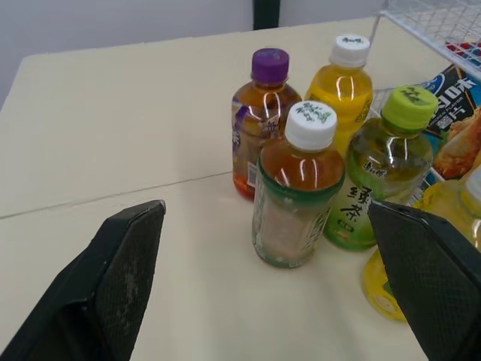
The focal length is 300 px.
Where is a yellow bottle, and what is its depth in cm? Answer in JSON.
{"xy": [341, 84], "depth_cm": 24.8}
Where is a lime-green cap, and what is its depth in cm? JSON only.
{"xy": [409, 108], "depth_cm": 18.2}
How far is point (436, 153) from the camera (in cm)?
29.6
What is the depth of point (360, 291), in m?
0.27
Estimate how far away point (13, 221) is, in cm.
31.5
